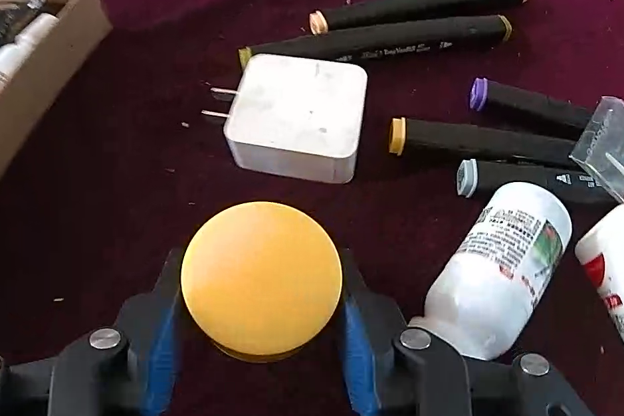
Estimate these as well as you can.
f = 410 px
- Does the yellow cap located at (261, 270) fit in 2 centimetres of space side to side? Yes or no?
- no
